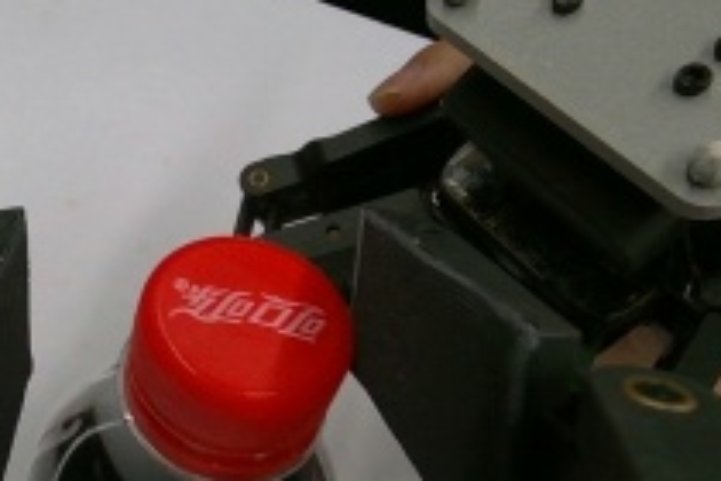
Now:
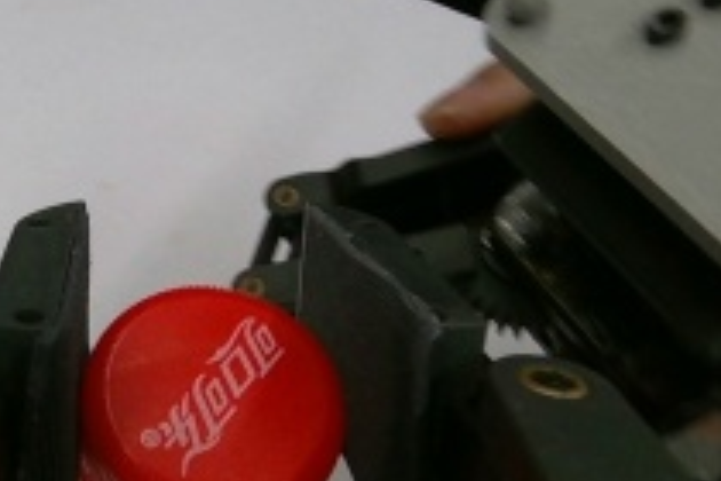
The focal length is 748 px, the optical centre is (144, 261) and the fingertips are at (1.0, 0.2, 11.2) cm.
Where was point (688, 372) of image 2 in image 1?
[612, 288]
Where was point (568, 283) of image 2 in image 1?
[508, 224]
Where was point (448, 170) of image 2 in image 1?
[398, 141]
